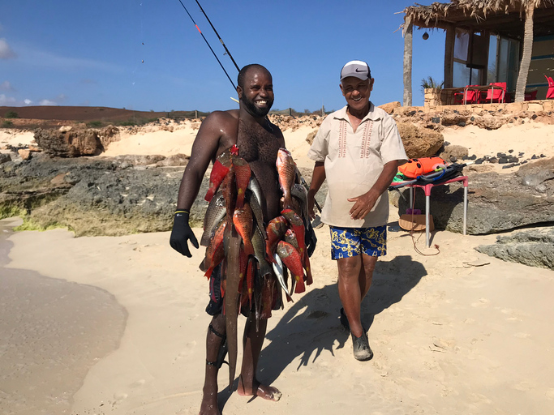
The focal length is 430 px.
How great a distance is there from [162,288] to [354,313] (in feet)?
7.24

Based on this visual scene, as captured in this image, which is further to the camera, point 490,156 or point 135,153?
point 135,153

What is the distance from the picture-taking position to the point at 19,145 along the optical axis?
19673 mm

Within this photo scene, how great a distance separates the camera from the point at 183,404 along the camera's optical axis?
2.45 meters

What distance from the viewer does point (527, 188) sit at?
5090 mm

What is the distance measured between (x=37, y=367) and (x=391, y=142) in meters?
2.84

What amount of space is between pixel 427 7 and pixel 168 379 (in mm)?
13235

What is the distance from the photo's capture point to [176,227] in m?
2.09

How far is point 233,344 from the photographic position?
216 cm

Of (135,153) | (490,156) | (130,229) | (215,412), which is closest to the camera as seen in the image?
(215,412)

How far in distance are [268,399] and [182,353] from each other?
88 centimetres

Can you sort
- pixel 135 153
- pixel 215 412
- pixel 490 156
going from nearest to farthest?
1. pixel 215 412
2. pixel 490 156
3. pixel 135 153

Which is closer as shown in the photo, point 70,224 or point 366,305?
point 366,305

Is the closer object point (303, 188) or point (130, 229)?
point (303, 188)

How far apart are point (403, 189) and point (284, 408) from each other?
429cm

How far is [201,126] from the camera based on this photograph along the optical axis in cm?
229

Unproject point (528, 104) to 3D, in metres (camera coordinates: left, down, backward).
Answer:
(-6.24, -2.55, -10.74)

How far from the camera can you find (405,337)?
2.99m

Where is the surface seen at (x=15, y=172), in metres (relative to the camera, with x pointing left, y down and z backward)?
(5.29, -0.71, -8.64)

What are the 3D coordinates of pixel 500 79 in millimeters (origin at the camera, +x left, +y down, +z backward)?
(-8779, -5030, -17015)

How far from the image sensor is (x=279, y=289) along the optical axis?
7.86ft

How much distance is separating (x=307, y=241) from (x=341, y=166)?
539 mm

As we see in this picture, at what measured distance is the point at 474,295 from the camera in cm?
345
